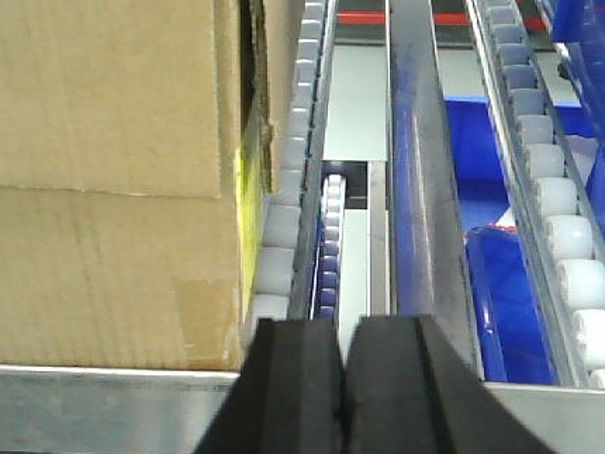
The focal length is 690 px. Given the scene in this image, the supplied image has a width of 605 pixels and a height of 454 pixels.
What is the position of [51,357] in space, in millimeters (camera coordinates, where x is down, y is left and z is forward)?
(55, 106, 307)

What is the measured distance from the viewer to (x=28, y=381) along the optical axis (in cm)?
30.6

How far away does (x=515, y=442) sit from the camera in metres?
0.077

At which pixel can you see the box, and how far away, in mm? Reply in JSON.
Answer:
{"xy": [71, 72], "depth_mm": 202}

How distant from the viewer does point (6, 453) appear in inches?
13.14

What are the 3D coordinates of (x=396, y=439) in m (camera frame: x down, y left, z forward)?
(0.025, -0.011, 0.083)

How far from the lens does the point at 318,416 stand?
0.086 meters

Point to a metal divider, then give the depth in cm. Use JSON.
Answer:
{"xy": [414, 114], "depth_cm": 45.1}

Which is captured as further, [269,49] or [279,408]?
[269,49]

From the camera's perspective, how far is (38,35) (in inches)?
7.68

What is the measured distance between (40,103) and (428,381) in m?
0.160

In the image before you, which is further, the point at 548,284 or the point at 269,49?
the point at 548,284

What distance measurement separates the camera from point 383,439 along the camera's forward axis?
0.274 ft

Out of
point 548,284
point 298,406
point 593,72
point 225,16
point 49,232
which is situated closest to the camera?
point 298,406

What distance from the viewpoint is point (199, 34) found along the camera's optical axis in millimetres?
192

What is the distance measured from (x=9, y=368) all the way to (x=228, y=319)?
9.4cm

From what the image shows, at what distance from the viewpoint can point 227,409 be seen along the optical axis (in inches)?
3.55

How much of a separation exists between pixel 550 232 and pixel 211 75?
11.01 inches

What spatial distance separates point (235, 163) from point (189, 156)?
0.064ft
